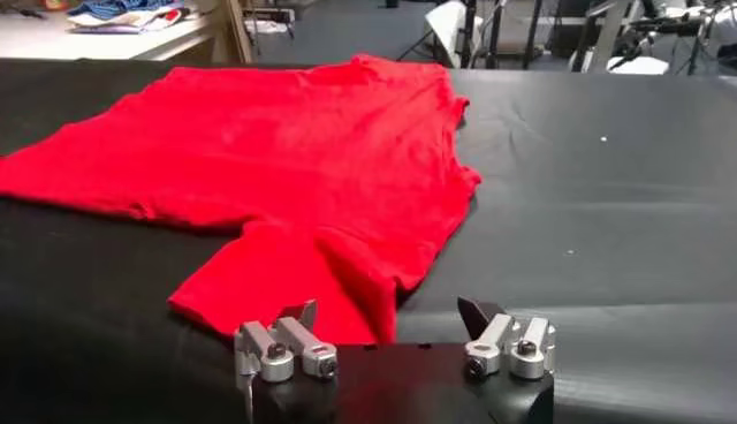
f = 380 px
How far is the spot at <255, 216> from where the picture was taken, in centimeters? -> I'd estimate 33cm.
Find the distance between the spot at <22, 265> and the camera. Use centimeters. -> It's about 31cm away.
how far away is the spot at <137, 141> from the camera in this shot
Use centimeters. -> It's about 46cm away.
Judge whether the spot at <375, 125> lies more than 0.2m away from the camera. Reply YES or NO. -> YES.
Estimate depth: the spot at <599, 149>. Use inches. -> 17in.
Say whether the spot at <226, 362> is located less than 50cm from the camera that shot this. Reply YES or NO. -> YES.
